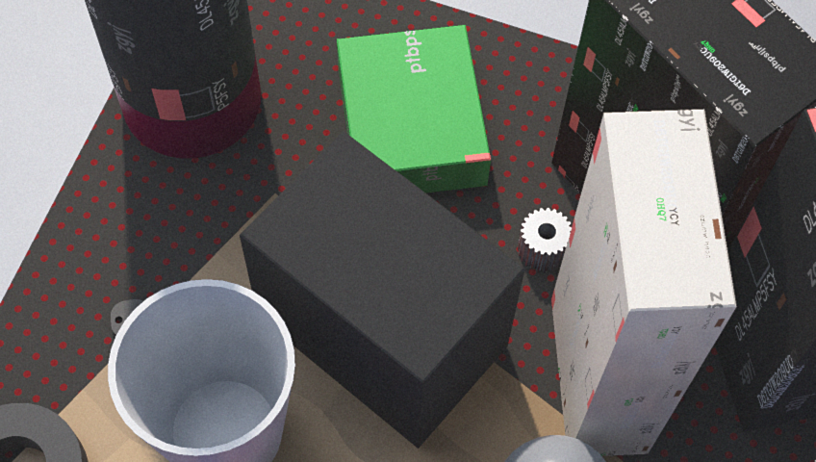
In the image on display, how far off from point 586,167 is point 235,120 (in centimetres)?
18.5

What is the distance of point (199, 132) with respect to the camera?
2.373 feet

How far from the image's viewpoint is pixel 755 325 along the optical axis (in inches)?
25.14

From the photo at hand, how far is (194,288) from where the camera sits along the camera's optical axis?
612mm

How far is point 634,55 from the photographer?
23.87 inches

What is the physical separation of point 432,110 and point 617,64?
0.431ft

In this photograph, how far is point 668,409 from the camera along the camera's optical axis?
61.6cm

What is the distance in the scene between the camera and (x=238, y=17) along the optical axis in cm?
66.9

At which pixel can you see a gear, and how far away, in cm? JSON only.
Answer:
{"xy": [544, 240], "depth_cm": 70.4}

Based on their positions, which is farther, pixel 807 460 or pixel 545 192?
pixel 545 192

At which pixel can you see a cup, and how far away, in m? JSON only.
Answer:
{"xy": [204, 373], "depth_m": 0.678}

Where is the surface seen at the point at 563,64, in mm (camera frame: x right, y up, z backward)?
(86, 92, -775)

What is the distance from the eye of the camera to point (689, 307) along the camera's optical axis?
0.507 m

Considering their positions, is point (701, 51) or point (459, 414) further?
point (459, 414)

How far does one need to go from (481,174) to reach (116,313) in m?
0.200

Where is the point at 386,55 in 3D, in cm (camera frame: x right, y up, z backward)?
(-1.1, 9.3, -74.0)

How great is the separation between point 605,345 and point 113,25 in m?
0.269

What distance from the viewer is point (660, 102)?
61.2cm

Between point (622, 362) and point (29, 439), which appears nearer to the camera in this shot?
point (622, 362)
